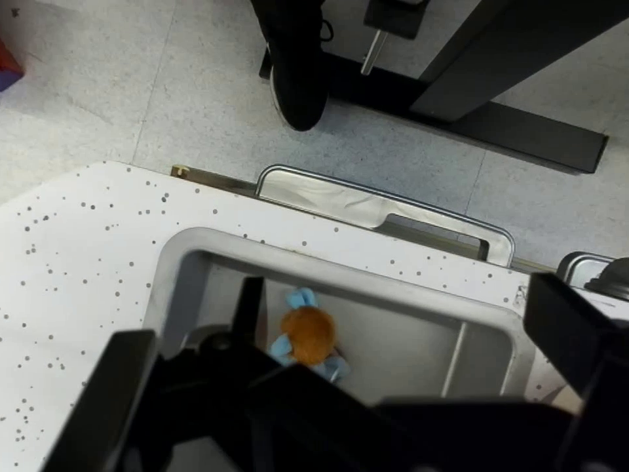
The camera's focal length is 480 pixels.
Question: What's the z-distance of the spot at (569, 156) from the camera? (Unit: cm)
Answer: approximately 83.5 centimeters

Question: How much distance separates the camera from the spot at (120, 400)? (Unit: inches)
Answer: approximately 3.4 inches

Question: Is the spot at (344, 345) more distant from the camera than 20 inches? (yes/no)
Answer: no

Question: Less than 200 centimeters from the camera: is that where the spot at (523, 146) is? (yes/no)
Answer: yes

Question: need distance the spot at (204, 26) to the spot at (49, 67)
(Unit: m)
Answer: approximately 0.292 meters

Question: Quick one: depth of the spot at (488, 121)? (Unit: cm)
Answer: approximately 83.3 centimeters

